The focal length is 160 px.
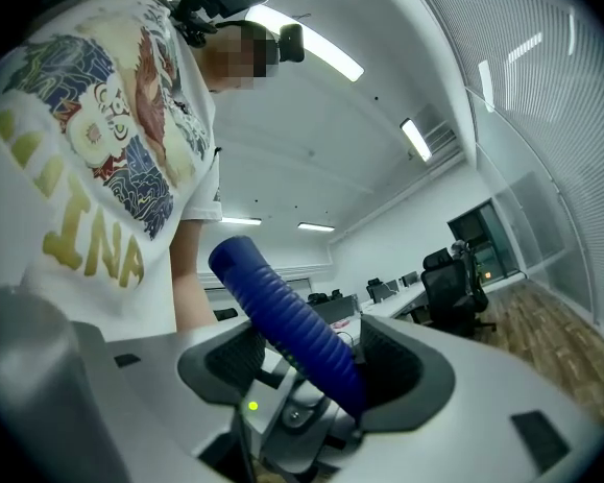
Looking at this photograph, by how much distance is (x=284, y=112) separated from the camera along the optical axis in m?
2.05

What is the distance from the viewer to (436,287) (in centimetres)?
136.9

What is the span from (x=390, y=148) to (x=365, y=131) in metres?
0.81

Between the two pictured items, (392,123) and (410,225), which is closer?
(392,123)

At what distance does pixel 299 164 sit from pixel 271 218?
1988 mm

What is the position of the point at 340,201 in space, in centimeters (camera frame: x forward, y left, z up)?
(433.0, -109.7, 113.5)

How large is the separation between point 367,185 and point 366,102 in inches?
83.87

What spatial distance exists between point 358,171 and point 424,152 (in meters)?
1.51

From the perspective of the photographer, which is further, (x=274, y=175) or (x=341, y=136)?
(x=274, y=175)

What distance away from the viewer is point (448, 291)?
122.5 cm

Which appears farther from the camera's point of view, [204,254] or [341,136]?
[204,254]

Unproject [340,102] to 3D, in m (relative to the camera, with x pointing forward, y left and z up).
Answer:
(2.004, -0.594, 2.252)

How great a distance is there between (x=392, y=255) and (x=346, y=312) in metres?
3.29

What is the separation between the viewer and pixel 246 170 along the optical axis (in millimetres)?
2931

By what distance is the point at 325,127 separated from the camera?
238.8 centimetres

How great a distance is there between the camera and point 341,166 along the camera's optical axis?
10.565ft

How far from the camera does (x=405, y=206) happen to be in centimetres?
393.0

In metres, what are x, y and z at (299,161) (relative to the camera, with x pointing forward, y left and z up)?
(2.941, 0.054, 1.604)

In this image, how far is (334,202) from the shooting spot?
434.7 cm

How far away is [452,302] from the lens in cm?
115.0

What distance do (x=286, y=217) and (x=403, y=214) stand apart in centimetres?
343.6
